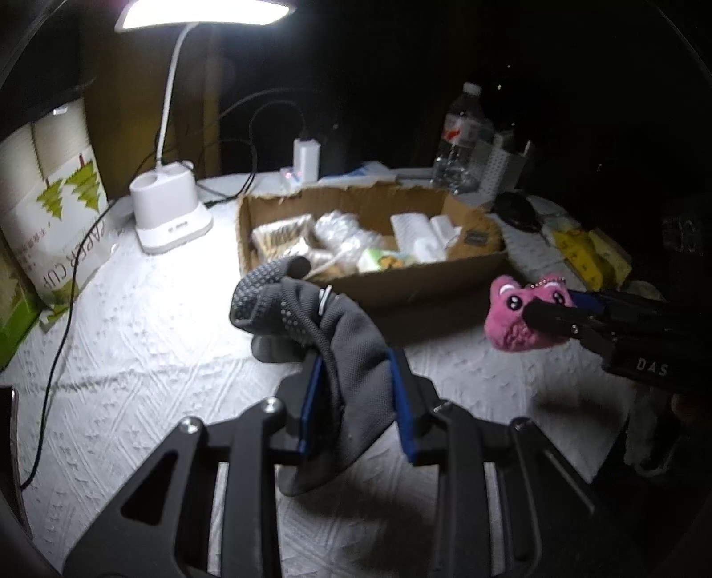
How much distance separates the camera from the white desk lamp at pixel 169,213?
11.1 inches
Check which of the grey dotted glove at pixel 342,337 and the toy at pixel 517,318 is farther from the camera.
The toy
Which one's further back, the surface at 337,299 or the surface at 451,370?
The surface at 451,370
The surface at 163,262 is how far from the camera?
10.1 inches
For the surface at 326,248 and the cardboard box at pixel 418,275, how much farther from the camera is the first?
2.2 inches
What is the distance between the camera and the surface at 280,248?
9.3 inches
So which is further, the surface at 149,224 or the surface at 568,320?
The surface at 149,224
